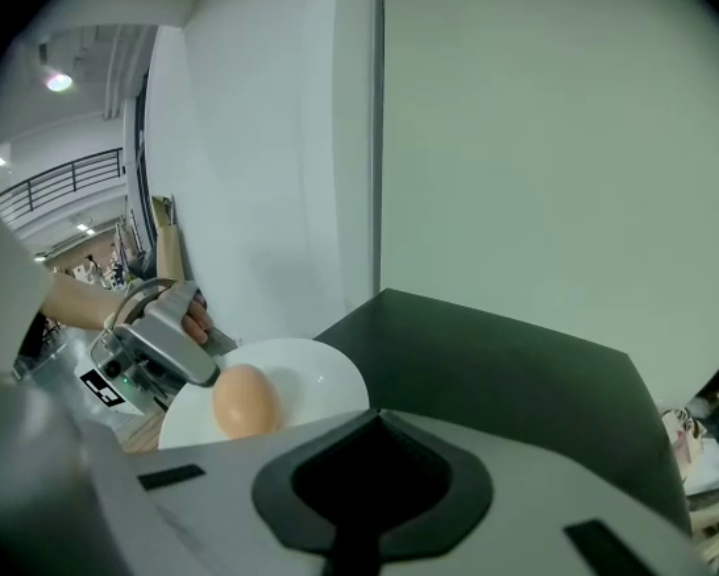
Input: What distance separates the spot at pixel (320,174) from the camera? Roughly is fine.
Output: Looks like 17 inches.
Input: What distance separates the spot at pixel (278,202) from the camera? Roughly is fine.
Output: Looks like 22 inches.
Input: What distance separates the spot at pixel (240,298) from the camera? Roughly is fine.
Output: Looks like 35 inches.
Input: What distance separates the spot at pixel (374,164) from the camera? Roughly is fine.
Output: Looks like 20 inches.
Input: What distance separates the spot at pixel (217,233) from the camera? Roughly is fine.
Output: Looks like 31 inches.
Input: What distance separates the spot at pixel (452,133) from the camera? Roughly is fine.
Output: Looks like 16 inches.
